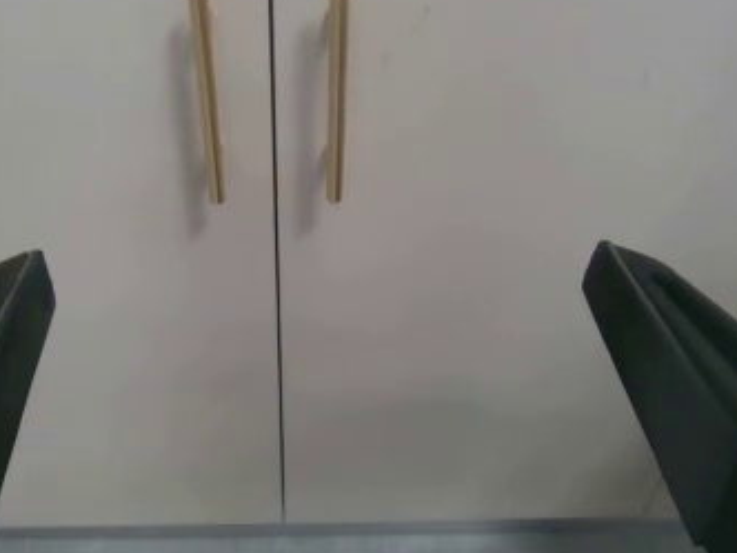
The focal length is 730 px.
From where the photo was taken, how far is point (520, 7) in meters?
0.419

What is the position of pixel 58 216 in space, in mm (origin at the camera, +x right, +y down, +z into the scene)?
(-210, -41, 461)

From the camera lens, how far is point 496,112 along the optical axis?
461 mm

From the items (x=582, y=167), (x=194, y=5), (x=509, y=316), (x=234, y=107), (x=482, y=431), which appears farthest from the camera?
(x=482, y=431)

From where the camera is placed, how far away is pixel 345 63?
0.407 metres

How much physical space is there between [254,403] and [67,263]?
0.673 ft

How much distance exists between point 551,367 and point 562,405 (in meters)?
0.056

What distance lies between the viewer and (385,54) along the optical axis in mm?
425

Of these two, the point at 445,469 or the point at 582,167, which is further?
the point at 445,469

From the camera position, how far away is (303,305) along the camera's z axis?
543mm

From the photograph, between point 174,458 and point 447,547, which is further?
point 447,547

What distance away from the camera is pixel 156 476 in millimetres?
662

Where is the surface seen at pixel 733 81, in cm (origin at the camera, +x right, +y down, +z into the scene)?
(21.9, -11.9, 47.4)

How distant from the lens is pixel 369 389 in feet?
2.022

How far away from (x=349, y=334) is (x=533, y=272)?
146 mm

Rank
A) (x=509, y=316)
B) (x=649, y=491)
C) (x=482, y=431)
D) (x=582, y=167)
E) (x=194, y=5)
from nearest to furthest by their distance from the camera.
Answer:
(x=194, y=5), (x=582, y=167), (x=509, y=316), (x=482, y=431), (x=649, y=491)

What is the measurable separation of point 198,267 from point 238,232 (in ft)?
0.141

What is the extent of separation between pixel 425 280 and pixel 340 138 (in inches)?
5.85

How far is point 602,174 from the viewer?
50.5 cm

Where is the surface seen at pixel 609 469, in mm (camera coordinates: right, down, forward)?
(235, 193, 743)

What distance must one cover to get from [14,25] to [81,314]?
0.220 metres

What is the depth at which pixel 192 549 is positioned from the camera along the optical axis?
0.823 metres

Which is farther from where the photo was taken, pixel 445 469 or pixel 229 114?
pixel 445 469
